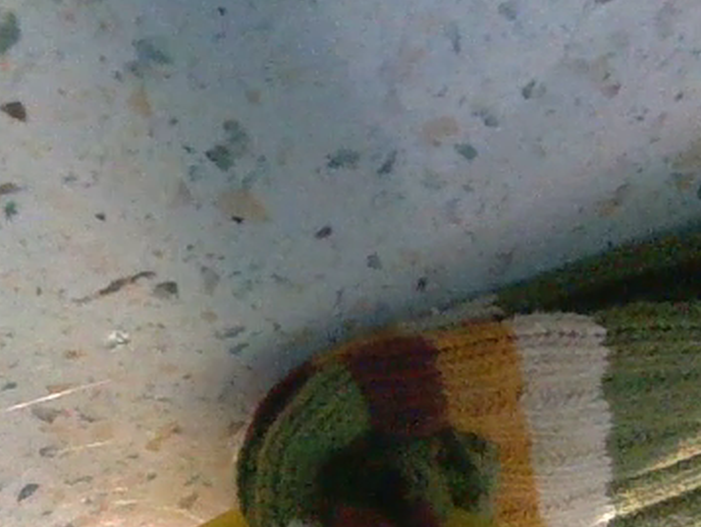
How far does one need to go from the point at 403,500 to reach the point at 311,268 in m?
0.025

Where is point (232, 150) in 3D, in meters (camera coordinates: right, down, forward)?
(-0.010, -0.010, 0.067)

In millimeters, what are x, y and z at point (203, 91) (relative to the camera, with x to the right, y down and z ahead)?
(-12, -14, 63)

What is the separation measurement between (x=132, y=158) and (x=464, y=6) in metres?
0.031

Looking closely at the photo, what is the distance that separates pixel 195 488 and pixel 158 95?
0.052 m

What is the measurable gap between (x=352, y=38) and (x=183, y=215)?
0.86 inches

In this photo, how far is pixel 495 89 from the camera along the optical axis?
0.233ft

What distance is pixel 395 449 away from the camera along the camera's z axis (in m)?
0.081

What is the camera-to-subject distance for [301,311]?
8.1 cm

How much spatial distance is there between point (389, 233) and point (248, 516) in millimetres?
32

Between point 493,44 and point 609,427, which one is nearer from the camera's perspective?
point 493,44

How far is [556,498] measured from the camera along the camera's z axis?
9.9 cm

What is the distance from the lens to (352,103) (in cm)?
6.7

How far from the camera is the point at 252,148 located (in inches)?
2.65

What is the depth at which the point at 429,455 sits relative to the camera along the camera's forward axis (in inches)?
3.28

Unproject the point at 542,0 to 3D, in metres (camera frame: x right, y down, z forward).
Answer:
(0.017, -0.023, 0.067)

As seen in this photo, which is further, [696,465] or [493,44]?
[696,465]

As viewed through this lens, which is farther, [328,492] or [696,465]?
[696,465]

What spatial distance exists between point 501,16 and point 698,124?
0.029 meters

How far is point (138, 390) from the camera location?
81 millimetres

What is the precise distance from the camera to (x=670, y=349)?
88 mm
